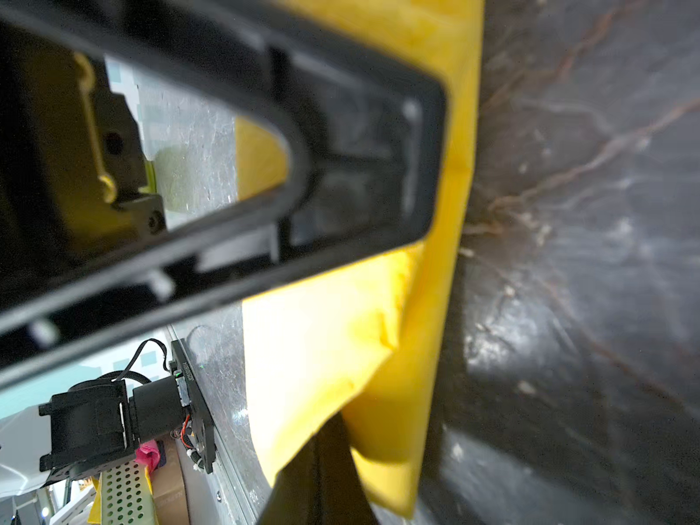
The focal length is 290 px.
1. At what distance from the camera does pixel (80, 435) appear? [millimeters] Return JSON.
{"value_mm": 269}
2. What's the camera depth reading for pixel (82, 476)? [millimeters] Return JSON.
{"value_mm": 276}
3. Find the depth of pixel (576, 486). [millimeters] Return JSON.
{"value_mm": 57}
4. In this image, which is closer: pixel (193, 170) or pixel (164, 442)? Return JSON.
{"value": "pixel (193, 170)"}
